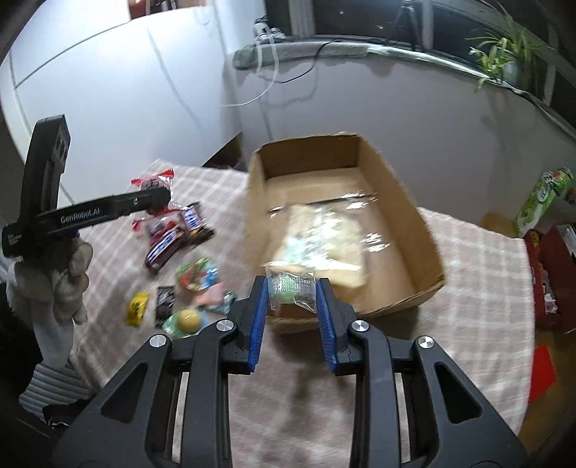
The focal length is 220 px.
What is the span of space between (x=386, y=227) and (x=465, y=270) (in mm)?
122

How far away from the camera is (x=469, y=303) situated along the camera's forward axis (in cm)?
18.2

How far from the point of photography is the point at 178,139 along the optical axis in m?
0.54

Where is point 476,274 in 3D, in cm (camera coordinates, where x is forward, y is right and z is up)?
(20.1, 23.5, -6.0)

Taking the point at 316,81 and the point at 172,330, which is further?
the point at 316,81

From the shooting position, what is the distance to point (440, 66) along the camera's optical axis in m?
0.34

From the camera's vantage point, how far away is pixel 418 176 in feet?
1.99

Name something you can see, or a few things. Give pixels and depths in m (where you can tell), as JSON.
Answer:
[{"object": "clear-wrapped pale block", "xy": [324, 241]}, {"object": "brown cardboard box", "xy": [424, 230], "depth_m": 0.188}]

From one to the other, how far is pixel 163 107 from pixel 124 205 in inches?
17.76

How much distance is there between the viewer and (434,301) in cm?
19.5

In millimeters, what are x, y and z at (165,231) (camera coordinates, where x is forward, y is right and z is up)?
(284, -178, -6)

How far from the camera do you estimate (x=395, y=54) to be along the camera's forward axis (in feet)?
1.23

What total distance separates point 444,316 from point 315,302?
6.85 inches

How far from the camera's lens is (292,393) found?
159mm

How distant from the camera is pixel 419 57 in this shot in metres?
0.35

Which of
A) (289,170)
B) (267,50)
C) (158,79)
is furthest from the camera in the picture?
(267,50)

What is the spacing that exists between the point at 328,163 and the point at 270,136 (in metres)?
0.48

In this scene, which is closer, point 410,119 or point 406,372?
point 406,372
